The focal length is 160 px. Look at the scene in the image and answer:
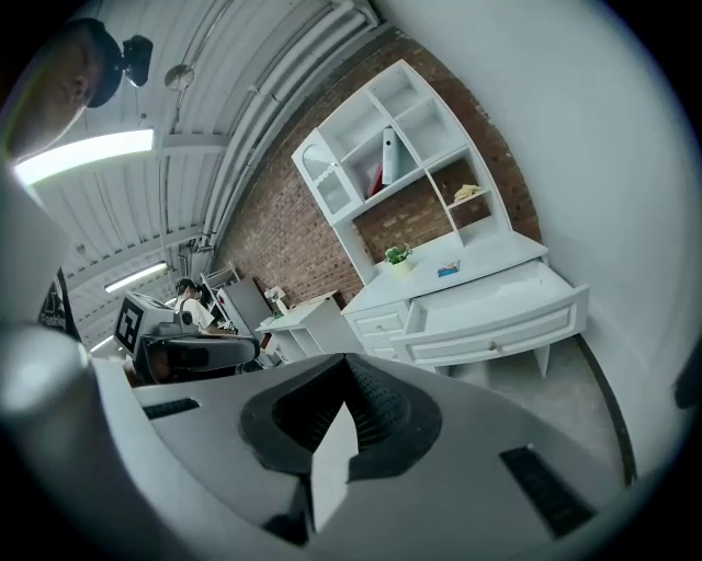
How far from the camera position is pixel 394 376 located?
7.6cm

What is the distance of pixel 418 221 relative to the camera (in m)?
1.169

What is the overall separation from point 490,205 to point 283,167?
1.906 m

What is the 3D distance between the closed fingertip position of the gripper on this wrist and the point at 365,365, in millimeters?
23

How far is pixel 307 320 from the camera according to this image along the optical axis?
1.420m

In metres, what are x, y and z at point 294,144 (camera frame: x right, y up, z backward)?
(-0.541, 1.339, -1.389)

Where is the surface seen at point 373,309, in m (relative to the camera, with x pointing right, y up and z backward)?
(0.135, -0.182, -0.843)

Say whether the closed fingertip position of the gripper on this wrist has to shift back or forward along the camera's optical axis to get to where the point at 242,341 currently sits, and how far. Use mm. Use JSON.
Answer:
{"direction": "forward", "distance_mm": 53}

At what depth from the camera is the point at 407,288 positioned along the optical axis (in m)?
0.793

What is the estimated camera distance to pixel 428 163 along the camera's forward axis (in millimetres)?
741

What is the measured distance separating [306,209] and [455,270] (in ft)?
4.895

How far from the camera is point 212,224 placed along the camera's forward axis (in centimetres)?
226.4

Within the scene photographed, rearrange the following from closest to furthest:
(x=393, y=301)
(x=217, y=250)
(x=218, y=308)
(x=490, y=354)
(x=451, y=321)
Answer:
(x=490, y=354) → (x=451, y=321) → (x=393, y=301) → (x=218, y=308) → (x=217, y=250)

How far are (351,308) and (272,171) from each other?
1806 millimetres

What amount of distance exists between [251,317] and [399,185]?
2719 mm

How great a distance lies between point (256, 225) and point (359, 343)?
2.117 meters

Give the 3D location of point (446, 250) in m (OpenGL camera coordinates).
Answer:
(0.645, 0.158, -0.972)

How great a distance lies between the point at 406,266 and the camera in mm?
1008

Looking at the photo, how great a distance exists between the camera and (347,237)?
125.7cm

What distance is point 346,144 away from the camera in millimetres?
1098

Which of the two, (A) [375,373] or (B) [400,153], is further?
(B) [400,153]

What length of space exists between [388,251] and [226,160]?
190.7 cm

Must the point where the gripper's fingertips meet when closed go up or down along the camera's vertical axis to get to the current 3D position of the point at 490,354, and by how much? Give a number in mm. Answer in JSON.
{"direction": "down", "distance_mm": 179}

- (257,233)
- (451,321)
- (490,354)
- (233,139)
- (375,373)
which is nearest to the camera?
(375,373)

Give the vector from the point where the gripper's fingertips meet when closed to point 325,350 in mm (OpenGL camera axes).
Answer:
(-199, -647, -1338)

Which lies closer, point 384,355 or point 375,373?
point 375,373

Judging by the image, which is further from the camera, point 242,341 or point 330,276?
point 330,276
